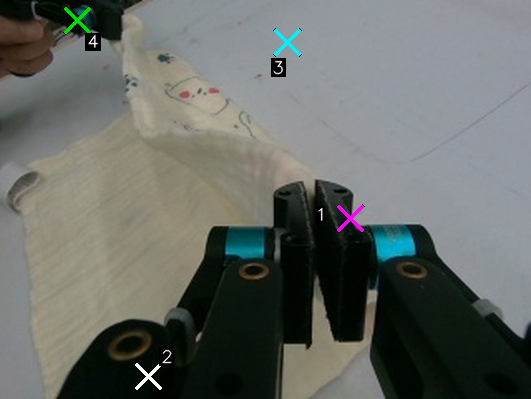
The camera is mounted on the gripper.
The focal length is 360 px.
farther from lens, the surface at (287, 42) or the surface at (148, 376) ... The surface at (287, 42).
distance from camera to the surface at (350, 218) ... 86 mm.
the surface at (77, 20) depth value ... 266 mm.
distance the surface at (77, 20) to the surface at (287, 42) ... 180 mm.
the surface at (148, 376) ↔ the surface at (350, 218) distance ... 55 mm.
